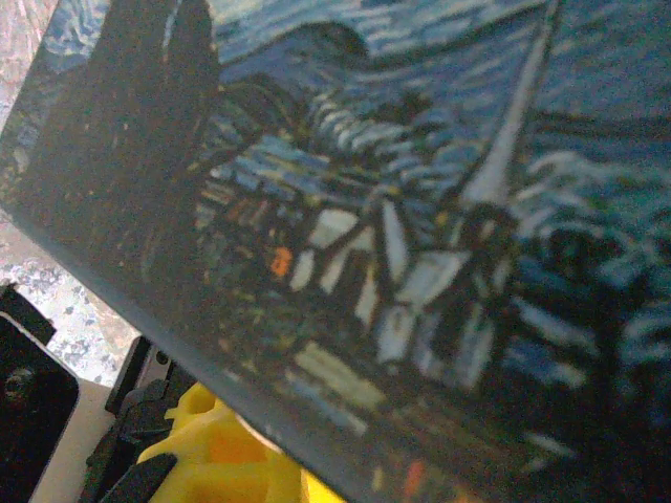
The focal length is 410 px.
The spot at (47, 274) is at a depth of 0.577m.
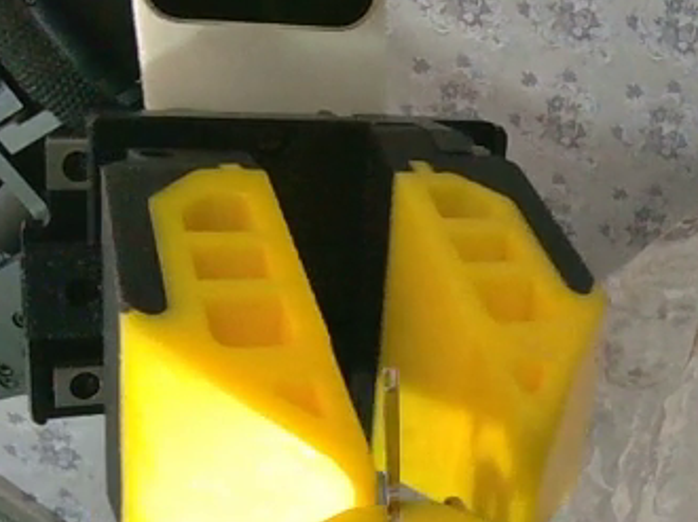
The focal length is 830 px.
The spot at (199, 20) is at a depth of 0.154m.
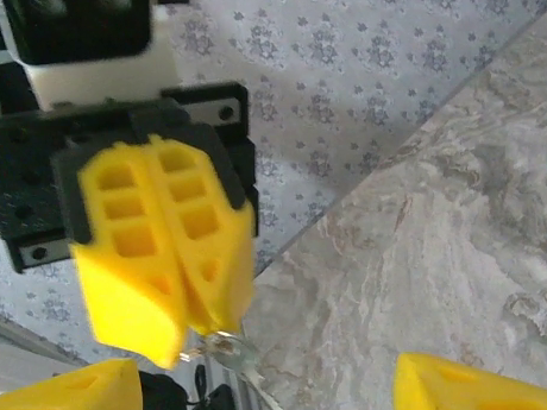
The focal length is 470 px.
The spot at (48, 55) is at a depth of 0.143m.
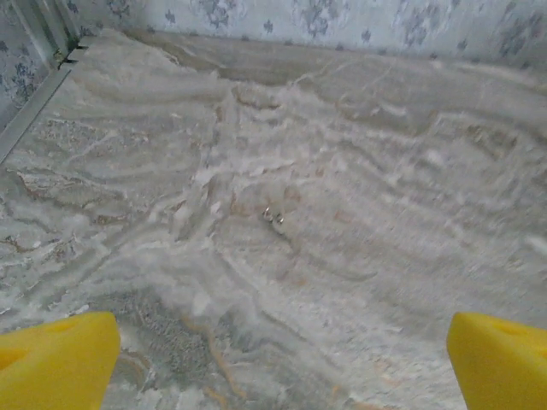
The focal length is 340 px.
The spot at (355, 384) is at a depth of 0.193m.
